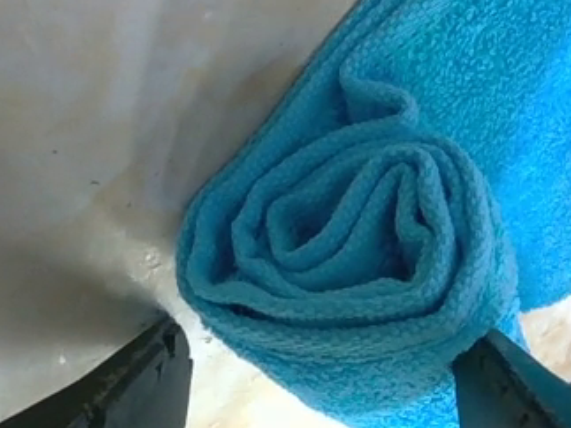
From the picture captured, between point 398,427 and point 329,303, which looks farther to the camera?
point 398,427

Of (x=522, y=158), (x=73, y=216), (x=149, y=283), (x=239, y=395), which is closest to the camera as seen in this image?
(x=73, y=216)

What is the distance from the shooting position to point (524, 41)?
0.14m

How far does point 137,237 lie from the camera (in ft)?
0.42

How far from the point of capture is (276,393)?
196 mm

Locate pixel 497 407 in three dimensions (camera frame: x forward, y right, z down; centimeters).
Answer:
(11.1, 3.1, 2.9)

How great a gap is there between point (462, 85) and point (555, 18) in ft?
0.08

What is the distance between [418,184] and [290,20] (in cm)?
3.3

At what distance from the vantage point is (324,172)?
4.99 inches

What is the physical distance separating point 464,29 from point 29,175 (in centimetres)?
7.6

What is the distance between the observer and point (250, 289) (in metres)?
0.12

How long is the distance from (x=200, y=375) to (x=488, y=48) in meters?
0.09

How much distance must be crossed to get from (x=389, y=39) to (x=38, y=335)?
0.07 meters

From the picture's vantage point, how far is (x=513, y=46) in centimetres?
14.1

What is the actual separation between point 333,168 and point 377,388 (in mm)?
39

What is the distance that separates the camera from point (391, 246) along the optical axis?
12.6 cm

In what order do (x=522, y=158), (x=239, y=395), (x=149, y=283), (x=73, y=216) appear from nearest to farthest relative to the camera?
(x=73, y=216), (x=149, y=283), (x=522, y=158), (x=239, y=395)

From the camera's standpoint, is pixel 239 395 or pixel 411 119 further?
pixel 239 395

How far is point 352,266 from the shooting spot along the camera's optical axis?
4.91 inches

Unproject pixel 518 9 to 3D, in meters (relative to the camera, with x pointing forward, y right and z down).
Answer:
(0.136, 0.042, -0.037)

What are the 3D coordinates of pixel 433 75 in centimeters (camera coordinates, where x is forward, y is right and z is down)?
(13.5, 2.6, -2.4)

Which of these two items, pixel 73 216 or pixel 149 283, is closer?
pixel 73 216

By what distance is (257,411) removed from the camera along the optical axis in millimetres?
196
